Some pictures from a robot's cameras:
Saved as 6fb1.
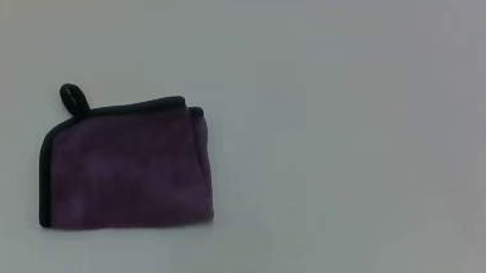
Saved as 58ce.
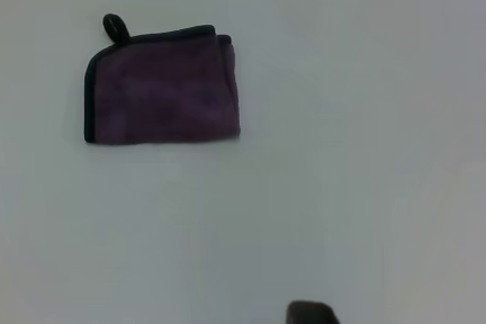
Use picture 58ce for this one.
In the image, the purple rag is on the left.
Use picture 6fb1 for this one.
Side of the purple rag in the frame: left.
